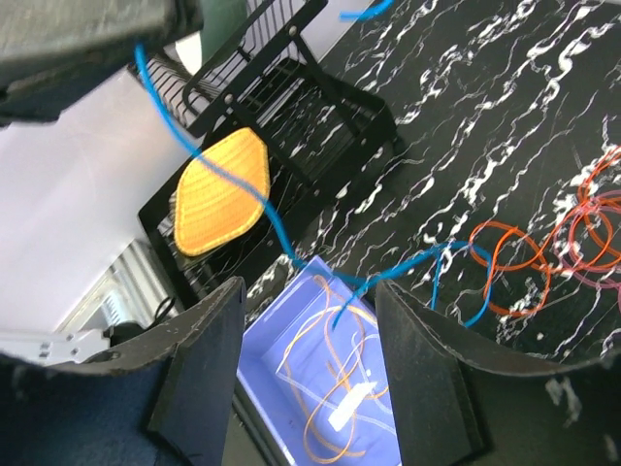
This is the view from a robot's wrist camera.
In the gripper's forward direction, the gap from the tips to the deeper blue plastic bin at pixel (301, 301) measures 17.8 centimeters.
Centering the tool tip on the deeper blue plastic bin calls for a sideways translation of 1.5 centimeters to the left.
